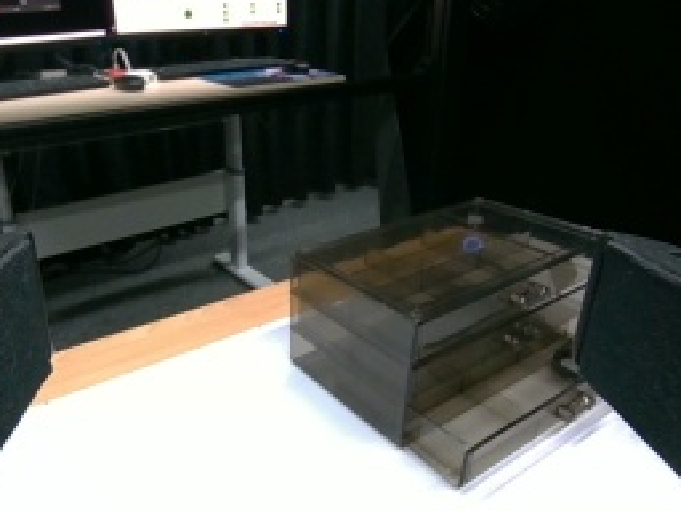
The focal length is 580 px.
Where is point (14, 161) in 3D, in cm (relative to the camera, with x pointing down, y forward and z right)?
(-32.9, 188.3, -112.3)

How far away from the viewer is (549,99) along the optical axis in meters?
1.21

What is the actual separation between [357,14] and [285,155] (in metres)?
0.71

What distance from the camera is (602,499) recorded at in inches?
14.57

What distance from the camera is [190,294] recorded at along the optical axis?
6.543ft

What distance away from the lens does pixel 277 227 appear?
256.9 centimetres

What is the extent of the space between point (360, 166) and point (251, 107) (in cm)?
188.7

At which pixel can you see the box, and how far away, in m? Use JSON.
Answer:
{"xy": [426, 320], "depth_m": 0.366}

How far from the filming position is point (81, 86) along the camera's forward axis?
1.40 m

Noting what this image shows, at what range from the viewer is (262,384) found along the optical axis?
18.20 inches

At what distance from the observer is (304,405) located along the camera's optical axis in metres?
0.44

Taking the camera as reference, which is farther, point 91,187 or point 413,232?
point 91,187

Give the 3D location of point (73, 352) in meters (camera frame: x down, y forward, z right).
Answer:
(0.088, 0.497, -0.243)

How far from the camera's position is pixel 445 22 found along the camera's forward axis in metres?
1.31

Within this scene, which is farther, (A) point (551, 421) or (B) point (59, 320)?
(B) point (59, 320)

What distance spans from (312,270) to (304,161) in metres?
2.42

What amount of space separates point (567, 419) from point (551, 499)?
0.220ft

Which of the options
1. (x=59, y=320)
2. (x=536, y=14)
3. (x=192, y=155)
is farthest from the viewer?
(x=192, y=155)
